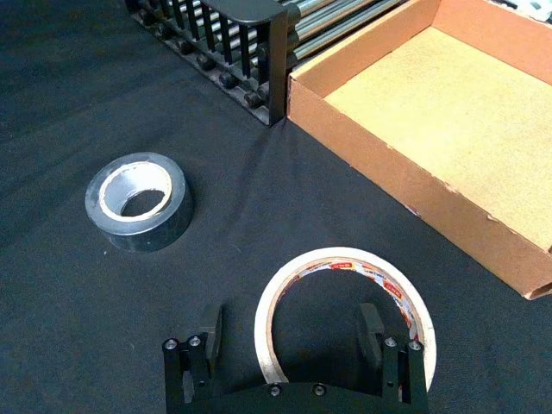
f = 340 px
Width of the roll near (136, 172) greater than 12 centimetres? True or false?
false

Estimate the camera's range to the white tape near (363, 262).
Estimated at 19.3 centimetres.

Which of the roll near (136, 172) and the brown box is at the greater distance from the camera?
The brown box is more distant.

